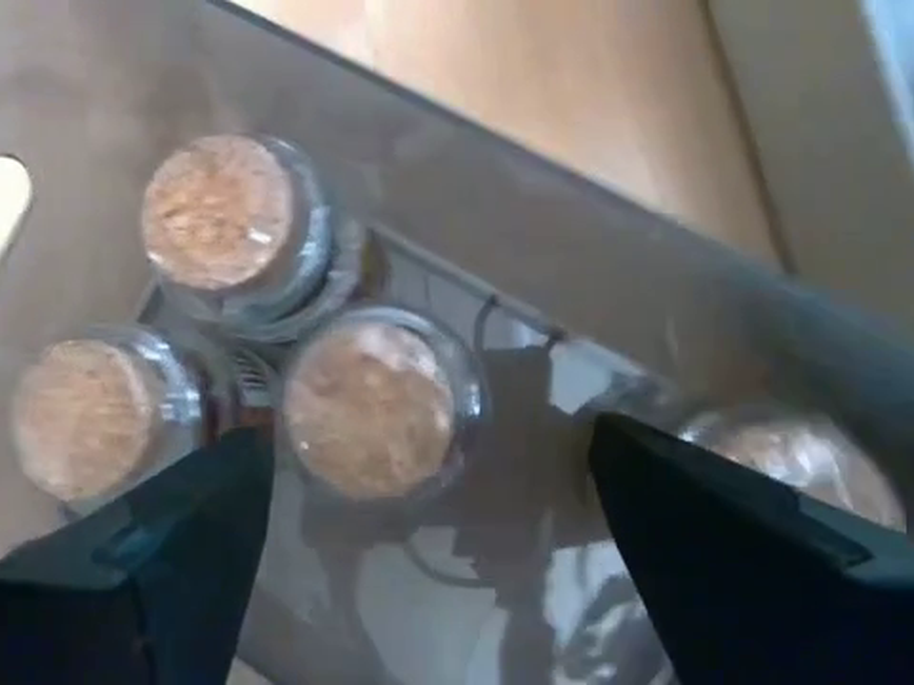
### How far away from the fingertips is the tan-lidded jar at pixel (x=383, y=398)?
1.3 centimetres

